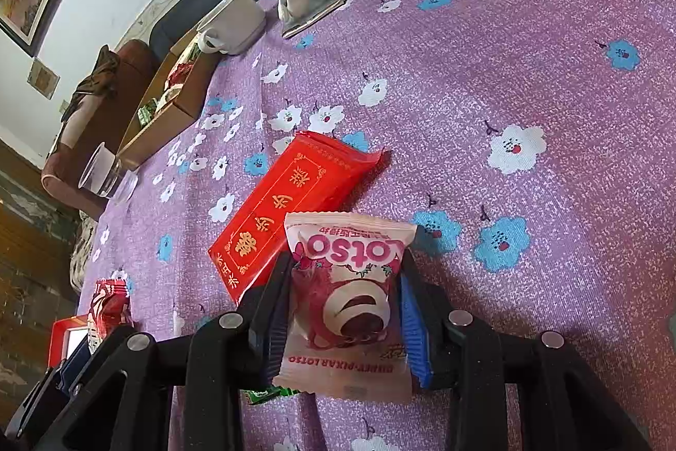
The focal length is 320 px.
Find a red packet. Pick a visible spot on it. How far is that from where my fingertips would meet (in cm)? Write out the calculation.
Where the fingertips would meet: pixel (344, 266), depth ≈ 12.9 cm
Red packet: pixel (318, 170), depth ≈ 16.0 cm
Ahead = object depth - fingertip depth = 16.0 - 12.9 = 3.1 cm
Right of the fingertips ≈ -1.3 cm
Down from the fingertips ≈ -4.0 cm
Straight-line distance = sqrt(ahead^2 + right^2 + down^2) = sqrt(3.1^2 + (-1.3)^2 + (-4.0)^2) = 5.2 cm
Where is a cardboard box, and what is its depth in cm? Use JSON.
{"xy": [140, 143], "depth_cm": 37.3}
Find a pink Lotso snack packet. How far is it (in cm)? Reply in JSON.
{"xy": [347, 320], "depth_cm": 10.0}
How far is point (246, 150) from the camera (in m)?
0.23
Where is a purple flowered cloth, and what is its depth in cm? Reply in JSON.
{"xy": [553, 98], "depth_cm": 11.8}
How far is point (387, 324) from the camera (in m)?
0.10
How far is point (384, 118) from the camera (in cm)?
17.1
